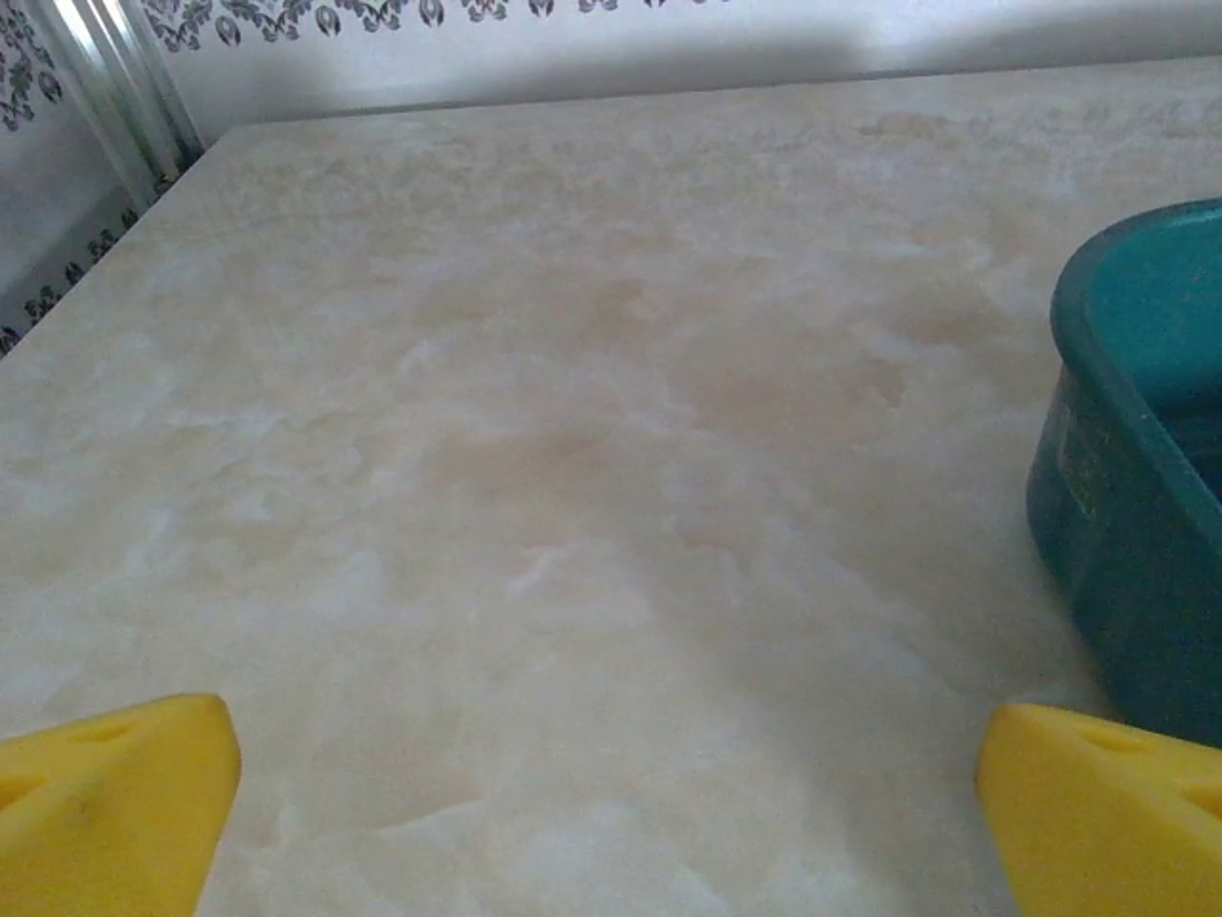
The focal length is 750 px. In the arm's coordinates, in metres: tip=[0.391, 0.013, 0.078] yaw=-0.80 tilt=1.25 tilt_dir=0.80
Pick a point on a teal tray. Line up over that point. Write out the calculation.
Teal tray: at (1127, 478)
Spot straight below the gripper: (629, 897)
Error right in the picture ~ 0.086 m
Error up in the picture ~ 0.044 m
Picture right, in the arm's axes = (cos(yaw), sin(yaw)) = (cos(-0.80), sin(-0.80)) = (0.697, -0.717)
Picture up, in the arm's axes = (-sin(yaw), cos(yaw)) = (0.717, 0.697)
Move = error right * picture right + error up * picture up = 0.086 * (0.697, -0.717) + 0.044 * (0.717, 0.697) = (0.091, -0.031) m
Goal = tip + move = (0.391, 0.013) + (0.091, -0.031) = (0.482, -0.018) m
Length of the move = sqrt(0.091**2 + (-0.031)**2) = 0.096 m
Lined up before the move (within 0.02 m)? 0.096 >= 0.02, so no
